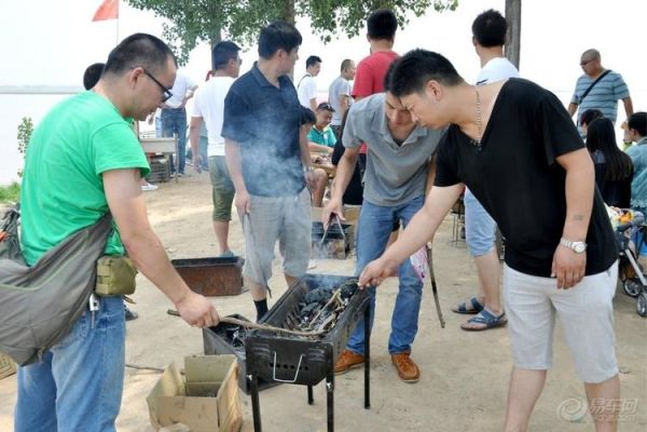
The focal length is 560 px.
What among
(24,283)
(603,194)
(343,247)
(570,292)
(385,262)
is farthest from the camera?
(343,247)

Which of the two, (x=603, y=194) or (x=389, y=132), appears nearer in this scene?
(x=389, y=132)

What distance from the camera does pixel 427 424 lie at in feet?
11.3

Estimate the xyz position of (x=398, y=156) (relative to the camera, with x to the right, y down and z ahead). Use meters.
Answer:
(0.50, -0.40, 3.76)

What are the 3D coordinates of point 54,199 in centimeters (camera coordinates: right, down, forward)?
(-99, -6, 206)

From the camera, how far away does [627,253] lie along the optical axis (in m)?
4.91

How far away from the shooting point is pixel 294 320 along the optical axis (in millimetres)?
3439

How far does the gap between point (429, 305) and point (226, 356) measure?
7.75ft

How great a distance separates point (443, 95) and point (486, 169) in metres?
0.39

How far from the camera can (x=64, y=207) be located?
6.78 ft

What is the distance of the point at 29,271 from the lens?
2043 millimetres

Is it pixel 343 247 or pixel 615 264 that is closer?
pixel 615 264

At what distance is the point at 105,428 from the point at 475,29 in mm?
3810

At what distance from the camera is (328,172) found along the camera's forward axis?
26.5 feet

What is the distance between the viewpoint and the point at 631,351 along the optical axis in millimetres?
4254

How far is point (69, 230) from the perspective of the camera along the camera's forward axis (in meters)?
2.09

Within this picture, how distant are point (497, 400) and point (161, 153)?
927 centimetres

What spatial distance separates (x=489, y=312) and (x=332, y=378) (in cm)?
239

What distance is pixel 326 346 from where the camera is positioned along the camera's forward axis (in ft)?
8.75

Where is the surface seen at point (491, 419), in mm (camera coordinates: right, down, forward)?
(1038, 1258, 3477)

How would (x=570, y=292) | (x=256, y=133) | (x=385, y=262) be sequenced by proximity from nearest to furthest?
(x=570, y=292), (x=385, y=262), (x=256, y=133)

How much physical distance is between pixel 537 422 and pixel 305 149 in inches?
107

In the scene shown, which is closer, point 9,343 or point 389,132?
point 9,343
